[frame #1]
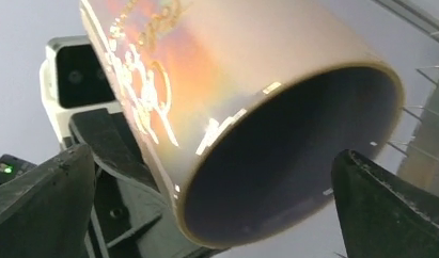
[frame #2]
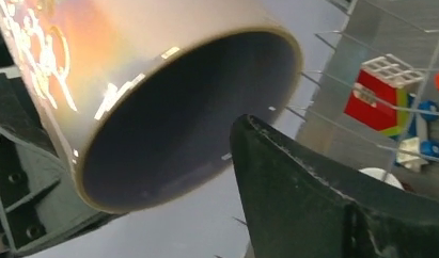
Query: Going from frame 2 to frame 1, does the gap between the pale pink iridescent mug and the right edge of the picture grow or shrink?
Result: shrink
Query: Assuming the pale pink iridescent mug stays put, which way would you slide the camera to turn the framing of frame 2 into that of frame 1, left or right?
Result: left
